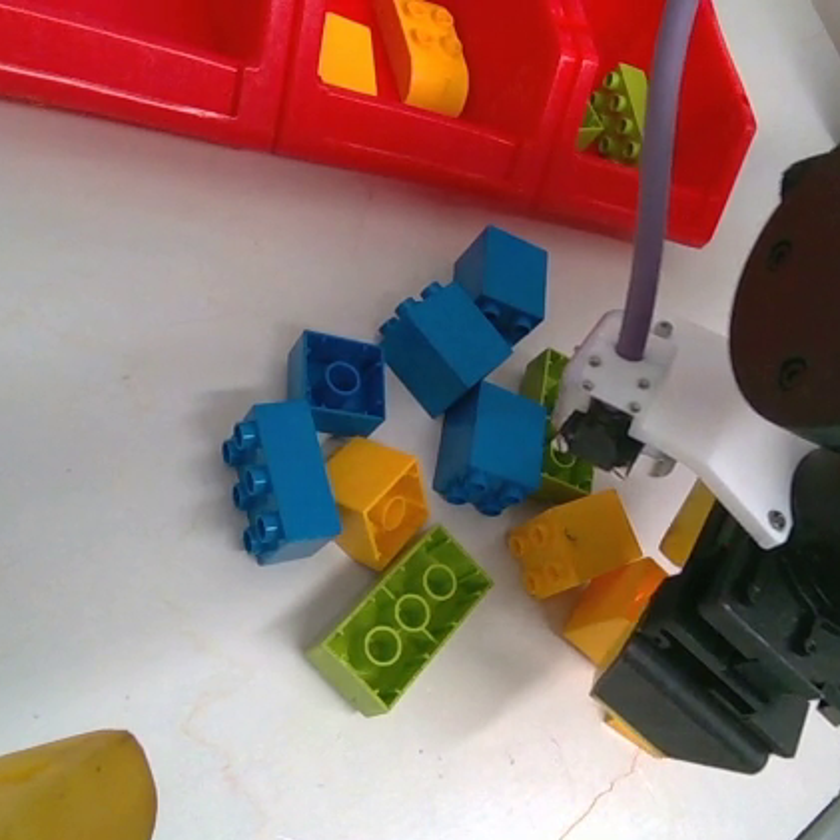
How distant is the green brick at pixel 392,637 from the blue brick at pixel 272,449?
1) 7 centimeters
2) 2 centimeters
3) 3 centimeters
1
need width of the green brick at pixel 392,637
Round it.
3 centimeters
What's the overall length of the green brick at pixel 392,637?
1) 7 centimeters
2) 3 centimeters
3) 14 centimeters
4) 1 centimeter
1
For this image, determine the depth of the blue brick at pixel 272,449.
1) 12 centimeters
2) 107 centimeters
3) 25 centimeters
4) 52 centimeters
3
